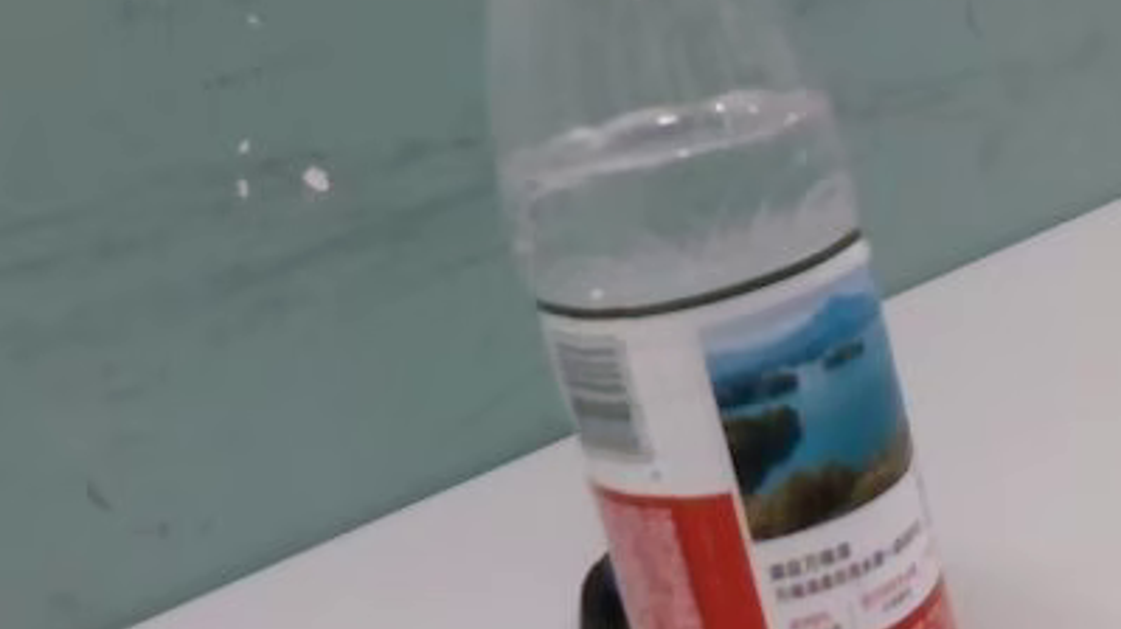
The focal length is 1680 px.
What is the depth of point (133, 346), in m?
0.560
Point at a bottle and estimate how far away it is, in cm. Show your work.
Location: (692, 259)
Opposite edges: (544, 322), (857, 231)
Size in pixels = √((857 − 544)² + (322 − 231)²) = 326 px
Physical size ≈ 5.8 cm
Distance from the camera = focal length × physical size / size in pixels = 1680 × 5.8 / 326 = 29.9 cm
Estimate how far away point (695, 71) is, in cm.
29.1
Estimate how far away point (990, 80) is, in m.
0.712
